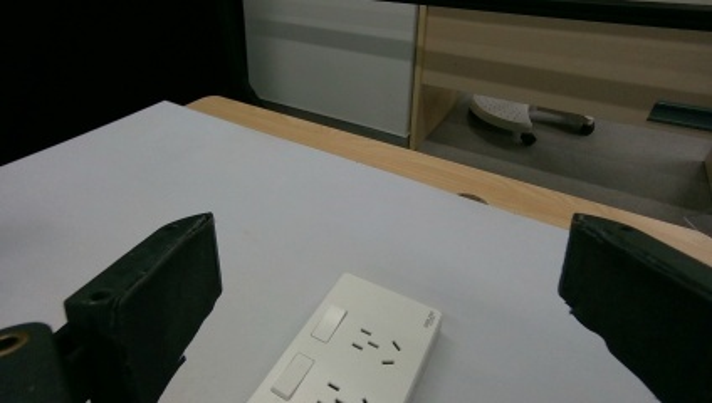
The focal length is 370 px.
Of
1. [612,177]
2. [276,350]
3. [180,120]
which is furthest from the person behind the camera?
[612,177]

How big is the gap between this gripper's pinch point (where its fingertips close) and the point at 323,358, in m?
0.165

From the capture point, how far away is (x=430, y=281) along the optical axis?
32.3 cm

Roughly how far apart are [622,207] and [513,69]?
66.0 cm

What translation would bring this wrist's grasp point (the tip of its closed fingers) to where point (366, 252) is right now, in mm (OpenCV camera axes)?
(2, 43, 238)

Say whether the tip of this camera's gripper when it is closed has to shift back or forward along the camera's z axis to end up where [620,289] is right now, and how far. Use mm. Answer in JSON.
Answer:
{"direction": "back", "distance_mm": 39}

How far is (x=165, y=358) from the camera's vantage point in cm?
6.9

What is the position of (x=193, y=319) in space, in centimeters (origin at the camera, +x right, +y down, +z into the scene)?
(-3.5, 2.6, 8.0)

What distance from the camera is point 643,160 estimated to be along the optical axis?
5.304ft

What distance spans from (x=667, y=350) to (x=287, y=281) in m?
0.287

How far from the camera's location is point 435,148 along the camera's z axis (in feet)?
5.622

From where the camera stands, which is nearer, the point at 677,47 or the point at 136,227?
the point at 136,227

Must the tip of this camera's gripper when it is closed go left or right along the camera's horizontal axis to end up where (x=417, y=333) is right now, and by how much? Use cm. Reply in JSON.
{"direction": "right", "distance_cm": 3.5}

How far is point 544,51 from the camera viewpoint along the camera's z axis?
1.228 m

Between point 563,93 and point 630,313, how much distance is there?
56.14 inches

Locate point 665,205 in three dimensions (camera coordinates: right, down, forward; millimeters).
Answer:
(1168, 17, 1363)

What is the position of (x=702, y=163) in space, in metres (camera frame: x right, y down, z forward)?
(1.521, -0.164, 1.589)

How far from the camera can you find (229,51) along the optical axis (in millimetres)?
1545

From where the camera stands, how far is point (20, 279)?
329 millimetres

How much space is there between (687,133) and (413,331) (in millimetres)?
1378

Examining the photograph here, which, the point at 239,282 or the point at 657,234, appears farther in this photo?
the point at 657,234

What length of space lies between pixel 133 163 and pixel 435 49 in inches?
48.48

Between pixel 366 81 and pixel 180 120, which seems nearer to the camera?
pixel 180 120

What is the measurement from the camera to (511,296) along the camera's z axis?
309 mm

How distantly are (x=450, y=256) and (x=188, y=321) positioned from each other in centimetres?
29.8

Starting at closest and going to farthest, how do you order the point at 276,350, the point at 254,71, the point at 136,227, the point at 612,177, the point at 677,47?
the point at 276,350 < the point at 136,227 < the point at 677,47 < the point at 612,177 < the point at 254,71

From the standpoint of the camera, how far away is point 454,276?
32.7 centimetres
